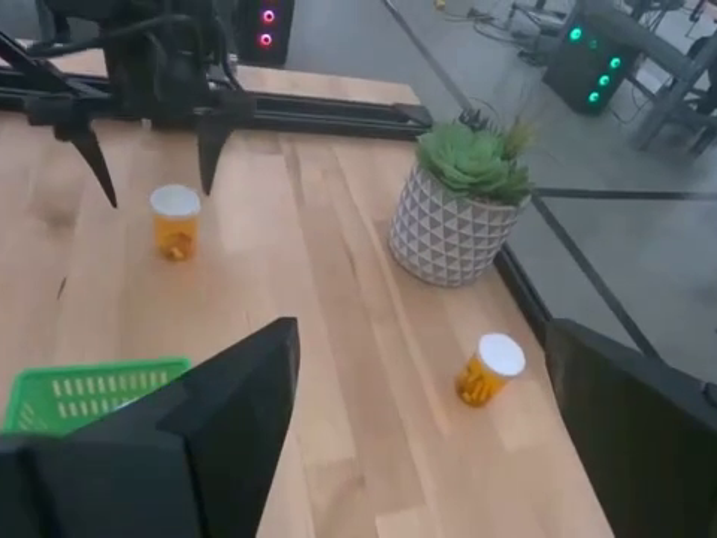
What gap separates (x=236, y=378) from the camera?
80 millimetres

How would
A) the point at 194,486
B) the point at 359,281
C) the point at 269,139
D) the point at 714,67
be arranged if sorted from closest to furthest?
the point at 194,486, the point at 359,281, the point at 269,139, the point at 714,67

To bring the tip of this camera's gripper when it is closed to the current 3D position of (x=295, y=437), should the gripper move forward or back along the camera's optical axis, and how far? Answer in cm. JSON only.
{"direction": "forward", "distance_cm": 29.9}

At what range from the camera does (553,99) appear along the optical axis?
3529 millimetres

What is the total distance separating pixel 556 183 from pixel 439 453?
100.56 inches

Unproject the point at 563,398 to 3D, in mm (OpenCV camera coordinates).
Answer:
(41, 25, 94)

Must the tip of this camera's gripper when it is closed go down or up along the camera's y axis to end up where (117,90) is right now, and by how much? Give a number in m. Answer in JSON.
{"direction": "up", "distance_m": 0.168}

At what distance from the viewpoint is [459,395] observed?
0.473 m

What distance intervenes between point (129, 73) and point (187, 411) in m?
0.409

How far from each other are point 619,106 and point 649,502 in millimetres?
4171

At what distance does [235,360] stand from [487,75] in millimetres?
3840

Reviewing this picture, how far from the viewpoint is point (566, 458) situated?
453mm

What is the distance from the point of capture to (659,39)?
306.6cm

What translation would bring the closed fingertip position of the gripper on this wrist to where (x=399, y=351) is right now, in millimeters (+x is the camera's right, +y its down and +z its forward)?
(28, 65, 385)

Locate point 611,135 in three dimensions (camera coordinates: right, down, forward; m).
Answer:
(1.784, -0.941, 3.344)

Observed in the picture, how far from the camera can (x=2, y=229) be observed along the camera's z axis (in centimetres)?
48.0

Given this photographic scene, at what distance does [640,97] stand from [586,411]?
414.2cm

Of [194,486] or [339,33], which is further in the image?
[339,33]

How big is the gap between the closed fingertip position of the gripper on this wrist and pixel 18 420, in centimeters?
32.8

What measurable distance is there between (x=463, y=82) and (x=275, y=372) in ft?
11.667

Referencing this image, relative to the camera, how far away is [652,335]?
1964 mm

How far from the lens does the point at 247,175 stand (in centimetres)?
62.9

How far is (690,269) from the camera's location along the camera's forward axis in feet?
7.814

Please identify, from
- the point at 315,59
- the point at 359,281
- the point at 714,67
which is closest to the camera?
the point at 359,281

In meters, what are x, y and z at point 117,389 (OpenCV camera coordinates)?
(-0.176, 0.088, 0.360)

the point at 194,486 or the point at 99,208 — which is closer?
the point at 194,486

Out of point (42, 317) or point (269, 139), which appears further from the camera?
point (269, 139)
